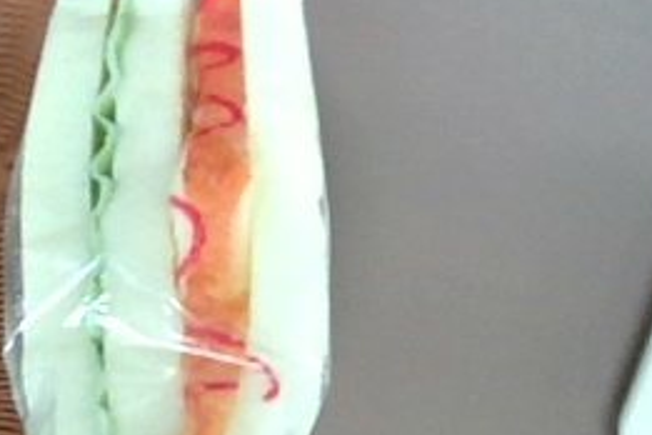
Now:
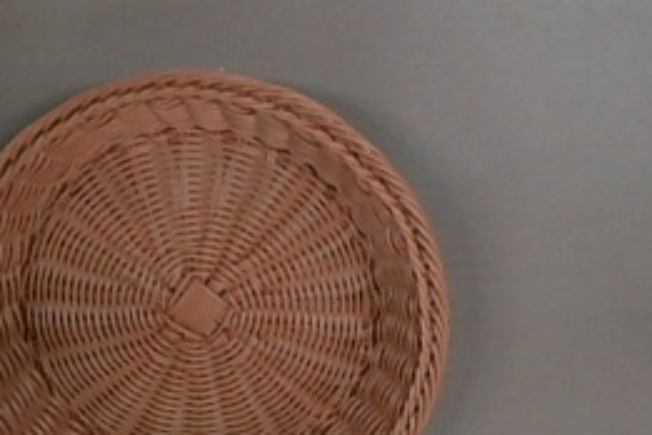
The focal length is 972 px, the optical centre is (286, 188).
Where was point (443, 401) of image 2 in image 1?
hidden
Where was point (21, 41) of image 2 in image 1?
out of view
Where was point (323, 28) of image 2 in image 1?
out of view
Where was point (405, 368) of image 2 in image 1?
hidden
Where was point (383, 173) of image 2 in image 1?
hidden
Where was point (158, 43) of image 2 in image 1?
out of view
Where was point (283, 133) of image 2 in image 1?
out of view
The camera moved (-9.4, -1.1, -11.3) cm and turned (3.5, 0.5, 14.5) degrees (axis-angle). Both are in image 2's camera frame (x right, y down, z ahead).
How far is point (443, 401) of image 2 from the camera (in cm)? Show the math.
Same point in image 1: hidden, so can't triangulate
Depth by eye ≈ 62.1 cm
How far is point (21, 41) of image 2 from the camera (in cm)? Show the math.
Same point in image 1: out of view, so can't triangulate
Depth by eye ≈ 58.2 cm
